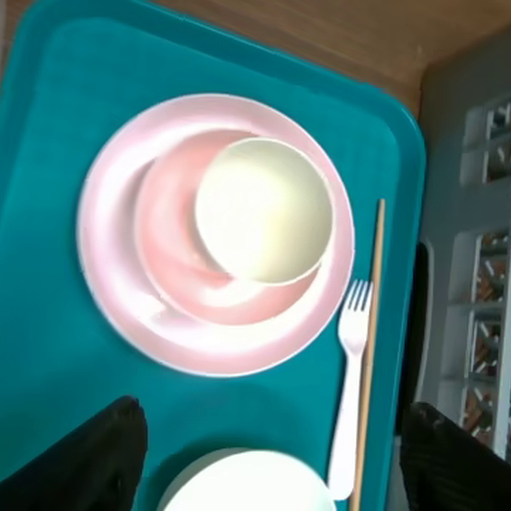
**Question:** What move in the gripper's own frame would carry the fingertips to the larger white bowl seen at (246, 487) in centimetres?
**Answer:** 1.6 to the left, 16.9 down and 11.2 forward

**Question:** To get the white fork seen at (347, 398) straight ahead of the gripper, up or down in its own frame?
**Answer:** down

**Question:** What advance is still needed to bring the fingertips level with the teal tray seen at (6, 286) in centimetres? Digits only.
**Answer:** 16.7

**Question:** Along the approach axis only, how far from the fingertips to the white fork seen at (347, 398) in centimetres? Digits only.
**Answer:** 19.0

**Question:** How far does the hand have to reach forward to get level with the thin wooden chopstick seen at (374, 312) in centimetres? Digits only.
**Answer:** 23.2

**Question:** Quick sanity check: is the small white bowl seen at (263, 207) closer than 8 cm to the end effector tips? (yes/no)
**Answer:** no

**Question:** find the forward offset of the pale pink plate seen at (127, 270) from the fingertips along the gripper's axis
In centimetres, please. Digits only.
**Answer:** 18.7

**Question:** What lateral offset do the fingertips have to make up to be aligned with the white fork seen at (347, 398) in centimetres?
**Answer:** 5.4 to the right

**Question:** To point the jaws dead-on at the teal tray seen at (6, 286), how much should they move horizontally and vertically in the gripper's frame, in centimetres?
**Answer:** 16.0 to the left and 6.4 down

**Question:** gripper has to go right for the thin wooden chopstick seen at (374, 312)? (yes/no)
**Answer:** yes

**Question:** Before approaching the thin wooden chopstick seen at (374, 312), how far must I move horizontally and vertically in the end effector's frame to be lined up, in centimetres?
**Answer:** 7.7 to the right and 12.4 down

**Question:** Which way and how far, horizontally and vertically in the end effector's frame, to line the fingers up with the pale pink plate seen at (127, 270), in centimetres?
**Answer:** 9.3 to the left and 6.3 down

